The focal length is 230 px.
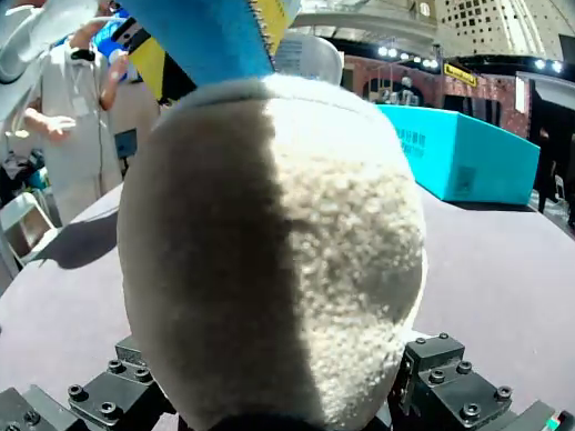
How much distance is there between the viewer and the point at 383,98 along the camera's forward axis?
4.299 metres

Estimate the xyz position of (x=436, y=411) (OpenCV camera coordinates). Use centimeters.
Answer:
(4.3, 5.4, 3.8)

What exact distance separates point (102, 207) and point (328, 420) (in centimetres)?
47.4

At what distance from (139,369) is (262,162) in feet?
0.264

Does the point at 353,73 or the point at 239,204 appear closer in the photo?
the point at 239,204

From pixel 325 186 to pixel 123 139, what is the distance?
9.903 feet

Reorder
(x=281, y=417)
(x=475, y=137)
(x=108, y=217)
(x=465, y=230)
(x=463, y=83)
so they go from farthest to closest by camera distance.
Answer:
1. (x=463, y=83)
2. (x=108, y=217)
3. (x=475, y=137)
4. (x=465, y=230)
5. (x=281, y=417)

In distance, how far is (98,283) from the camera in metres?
0.158

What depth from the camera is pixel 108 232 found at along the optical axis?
24.8 centimetres

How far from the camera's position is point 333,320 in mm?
45

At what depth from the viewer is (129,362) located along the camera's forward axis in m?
0.059

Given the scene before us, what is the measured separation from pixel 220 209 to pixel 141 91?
400.4cm

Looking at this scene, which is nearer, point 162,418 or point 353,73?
point 162,418

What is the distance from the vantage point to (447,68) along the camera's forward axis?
3624 millimetres

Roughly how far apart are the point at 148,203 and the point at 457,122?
0.368 m

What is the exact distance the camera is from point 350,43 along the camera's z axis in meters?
4.389

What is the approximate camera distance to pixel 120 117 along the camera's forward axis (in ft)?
7.985

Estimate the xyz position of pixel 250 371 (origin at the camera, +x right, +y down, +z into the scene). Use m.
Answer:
(-0.008, 0.033, 0.041)

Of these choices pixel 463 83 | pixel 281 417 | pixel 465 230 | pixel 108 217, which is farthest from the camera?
pixel 463 83

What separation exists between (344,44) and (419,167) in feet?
19.314

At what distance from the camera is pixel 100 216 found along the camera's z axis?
0.302 metres

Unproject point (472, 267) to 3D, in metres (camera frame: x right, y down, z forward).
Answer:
(0.176, 0.044, 0.167)

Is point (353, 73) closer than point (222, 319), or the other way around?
point (222, 319)
